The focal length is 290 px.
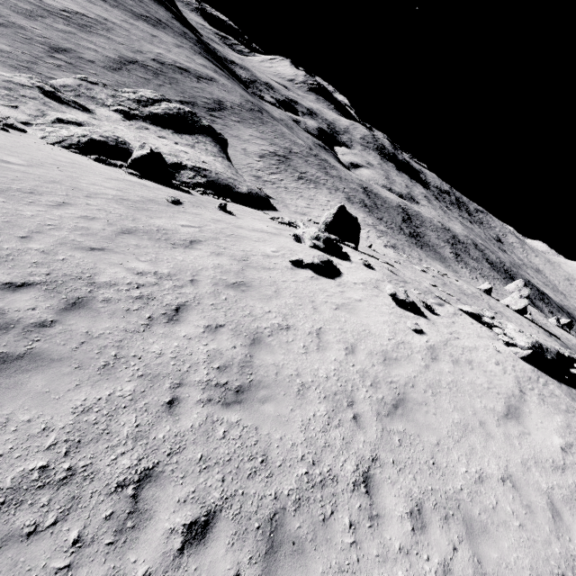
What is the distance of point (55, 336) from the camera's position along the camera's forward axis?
215 inches

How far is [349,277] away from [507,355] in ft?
22.6

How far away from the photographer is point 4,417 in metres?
4.18

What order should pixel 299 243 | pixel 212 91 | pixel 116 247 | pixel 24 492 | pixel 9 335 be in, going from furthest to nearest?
pixel 212 91
pixel 299 243
pixel 116 247
pixel 9 335
pixel 24 492

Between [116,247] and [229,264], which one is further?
[229,264]

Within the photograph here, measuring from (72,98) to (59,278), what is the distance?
32.2 metres

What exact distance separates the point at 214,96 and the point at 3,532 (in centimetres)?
8540

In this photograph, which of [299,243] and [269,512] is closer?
[269,512]

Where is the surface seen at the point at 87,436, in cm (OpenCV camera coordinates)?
(-309, 229, 445)

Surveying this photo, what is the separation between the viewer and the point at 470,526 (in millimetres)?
5781

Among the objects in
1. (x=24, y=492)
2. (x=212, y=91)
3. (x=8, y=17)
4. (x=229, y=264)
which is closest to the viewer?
(x=24, y=492)

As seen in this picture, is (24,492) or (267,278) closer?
(24,492)

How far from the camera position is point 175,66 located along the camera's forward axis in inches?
2844

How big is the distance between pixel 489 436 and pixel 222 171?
2974cm

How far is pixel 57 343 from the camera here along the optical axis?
5367 millimetres

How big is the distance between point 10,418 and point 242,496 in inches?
144

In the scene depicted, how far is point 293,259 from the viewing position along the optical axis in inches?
493

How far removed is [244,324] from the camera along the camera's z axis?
26.4 feet

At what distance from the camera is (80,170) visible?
1333 cm

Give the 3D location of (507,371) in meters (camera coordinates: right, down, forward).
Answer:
(8.07, 3.06, 10.60)

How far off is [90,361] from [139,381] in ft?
3.12

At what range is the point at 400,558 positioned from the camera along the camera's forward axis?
4.92 metres

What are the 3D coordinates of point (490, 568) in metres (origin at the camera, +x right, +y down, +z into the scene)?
(3.74, 5.17, 5.31)
